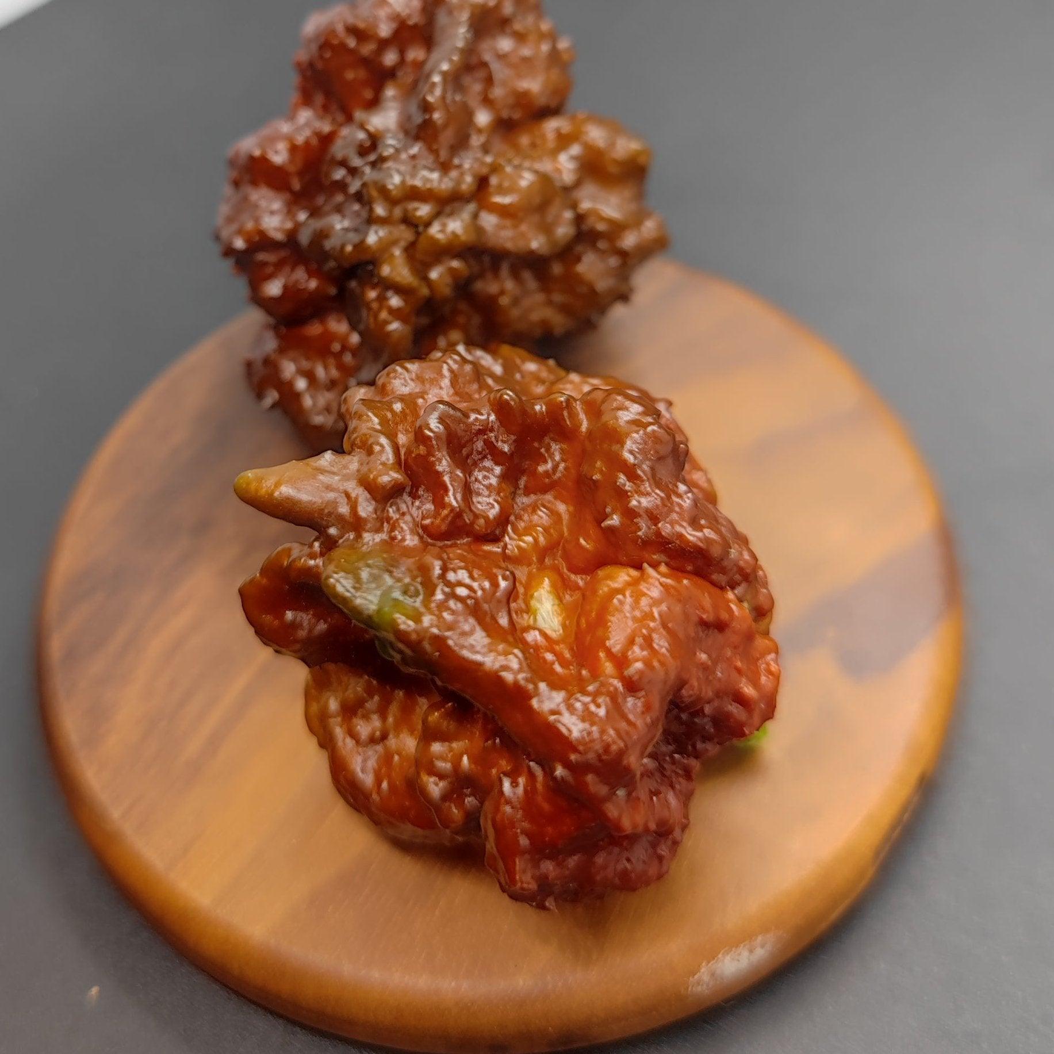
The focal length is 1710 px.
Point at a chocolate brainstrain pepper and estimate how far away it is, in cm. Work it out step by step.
Position in the image: (518, 616)
Endpoints: (379, 375), (662, 873)
Span in the image = √((662 − 379)² + (873 − 375)²) = 573 px
Real span ≈ 4.8 cm
Depth = focal length × real span ÷ span in the image = 1710 × 4.8 ÷ 573 = 14.3 cm
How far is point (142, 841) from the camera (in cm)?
16.2
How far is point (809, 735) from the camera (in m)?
0.166
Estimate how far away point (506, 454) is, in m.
0.148
